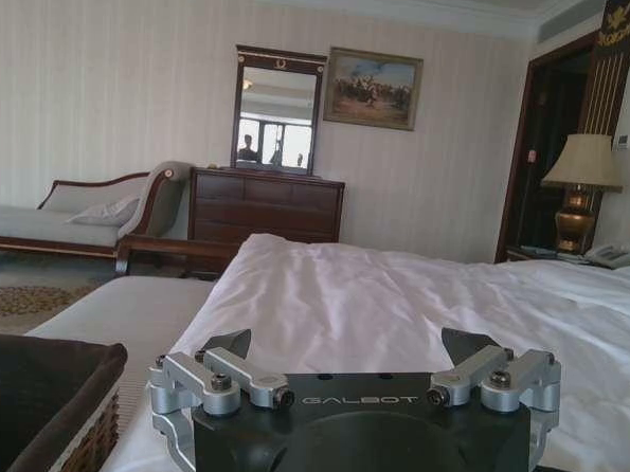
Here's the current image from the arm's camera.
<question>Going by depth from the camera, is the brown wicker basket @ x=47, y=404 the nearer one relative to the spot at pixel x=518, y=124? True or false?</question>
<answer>True.</answer>
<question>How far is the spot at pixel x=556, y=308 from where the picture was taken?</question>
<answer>1.14 m.</answer>
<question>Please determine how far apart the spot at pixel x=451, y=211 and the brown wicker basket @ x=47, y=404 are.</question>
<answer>3.65 m.</answer>
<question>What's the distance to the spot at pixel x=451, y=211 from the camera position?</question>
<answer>3.79 m.</answer>
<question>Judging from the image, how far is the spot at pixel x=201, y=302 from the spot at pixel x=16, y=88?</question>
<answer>3.13 m.</answer>
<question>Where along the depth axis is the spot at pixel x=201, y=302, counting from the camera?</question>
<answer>1.42 m.</answer>
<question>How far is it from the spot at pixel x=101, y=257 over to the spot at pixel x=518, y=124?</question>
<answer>3.58 m.</answer>
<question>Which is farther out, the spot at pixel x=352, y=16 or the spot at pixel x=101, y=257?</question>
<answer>The spot at pixel x=352, y=16.</answer>
